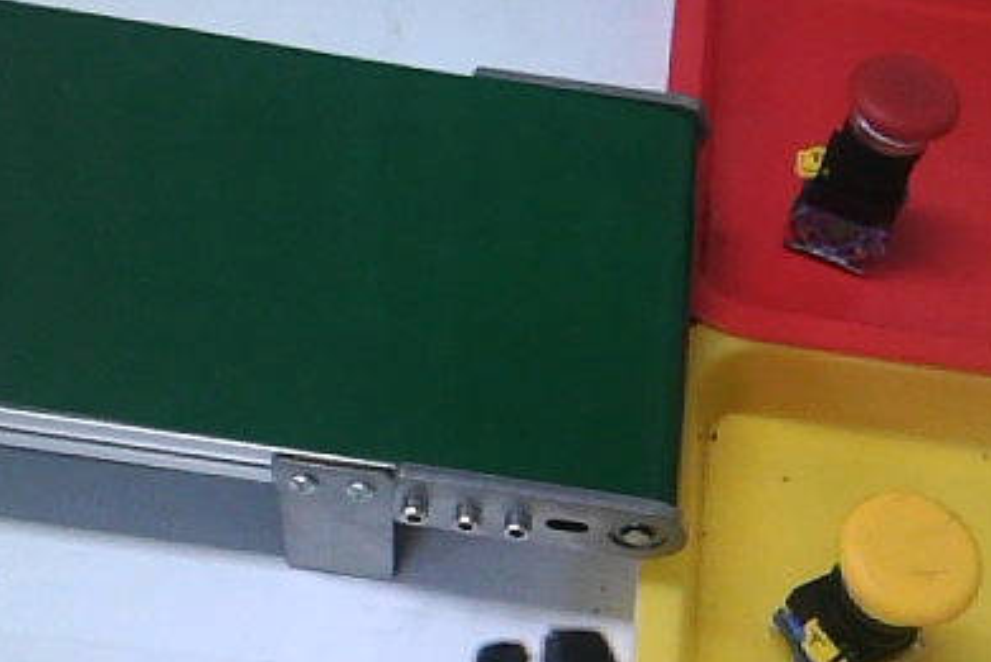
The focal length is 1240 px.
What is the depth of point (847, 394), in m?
0.425
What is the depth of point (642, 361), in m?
0.361
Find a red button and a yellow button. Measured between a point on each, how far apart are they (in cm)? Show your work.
Red button: pixel (903, 95), depth ≈ 41.4 cm
Yellow button: pixel (908, 556), depth ≈ 32.8 cm
Gap across the image ≈ 14.3 cm
Depth gap = 41.4 − 32.8 = 8.6 cm
Straight-line distance = √(gap across the image² + depth gap²) = √(14.3² + 8.6²) = 16.7 cm
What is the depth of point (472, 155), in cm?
39.6
